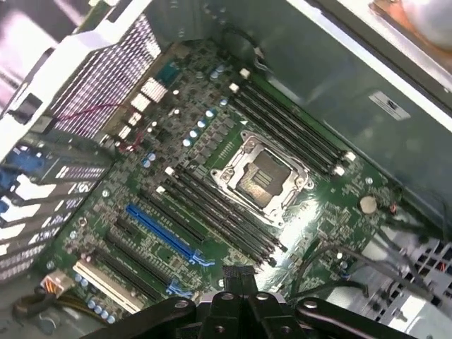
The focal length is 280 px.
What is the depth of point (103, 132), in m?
0.283
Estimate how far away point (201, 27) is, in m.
0.251
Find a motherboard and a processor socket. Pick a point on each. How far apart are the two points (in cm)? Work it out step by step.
Motherboard: at (224, 176), depth ≈ 30.9 cm
Processor socket: at (263, 178), depth ≈ 31.4 cm
Difference in the image plane ≈ 4.3 cm
Depth difference = 31.4 − 30.9 = 0.5 cm
Total distance = √(difference in the image plane² + depth difference²) = √(4.3² + 0.5²) = 4.3 cm
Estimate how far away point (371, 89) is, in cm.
20.7
